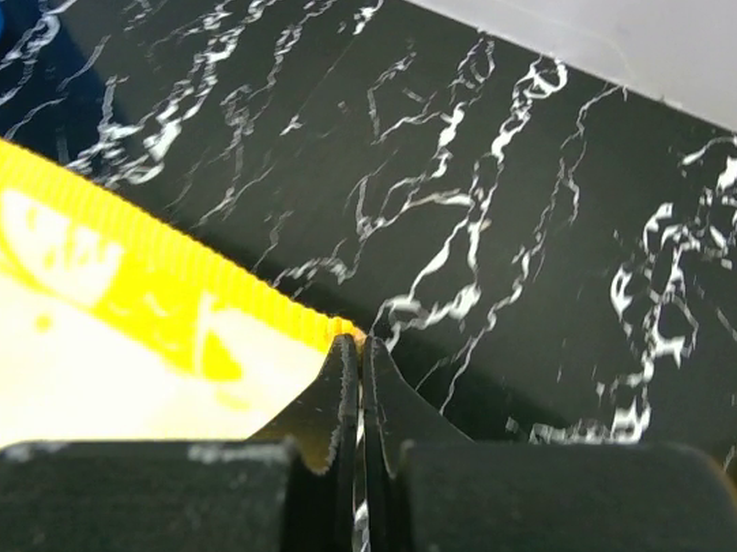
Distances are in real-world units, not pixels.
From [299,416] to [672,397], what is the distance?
258 millimetres

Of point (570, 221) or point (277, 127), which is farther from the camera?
point (277, 127)

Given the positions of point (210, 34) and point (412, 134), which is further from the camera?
point (210, 34)

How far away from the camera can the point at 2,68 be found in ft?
1.23

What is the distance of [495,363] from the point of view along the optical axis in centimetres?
28.9

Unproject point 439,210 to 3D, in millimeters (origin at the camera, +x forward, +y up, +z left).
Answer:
(323, 39, -43)

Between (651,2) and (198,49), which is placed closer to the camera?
(651,2)

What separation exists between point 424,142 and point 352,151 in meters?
0.05

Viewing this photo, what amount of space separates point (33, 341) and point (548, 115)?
0.34m

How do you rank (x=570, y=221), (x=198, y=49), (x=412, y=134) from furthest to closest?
(x=198, y=49) → (x=412, y=134) → (x=570, y=221)

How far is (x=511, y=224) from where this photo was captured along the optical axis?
318 millimetres

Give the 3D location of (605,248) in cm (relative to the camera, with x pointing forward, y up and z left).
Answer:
(31.1, 1.6, -13.8)

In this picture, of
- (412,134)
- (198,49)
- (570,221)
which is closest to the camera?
(570,221)

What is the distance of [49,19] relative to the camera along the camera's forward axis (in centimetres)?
38.9

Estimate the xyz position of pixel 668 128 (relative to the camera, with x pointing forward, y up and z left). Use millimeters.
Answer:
(339, 94, -191)

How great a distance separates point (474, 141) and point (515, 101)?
4.2 centimetres

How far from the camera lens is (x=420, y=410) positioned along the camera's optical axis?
9.3 centimetres

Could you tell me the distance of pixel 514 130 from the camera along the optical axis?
34.2cm

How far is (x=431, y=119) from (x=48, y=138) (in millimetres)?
254

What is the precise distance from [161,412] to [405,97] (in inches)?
9.62

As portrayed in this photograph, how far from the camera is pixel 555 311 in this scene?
0.30m

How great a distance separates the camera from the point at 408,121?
13.63 inches

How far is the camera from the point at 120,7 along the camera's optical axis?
391 millimetres
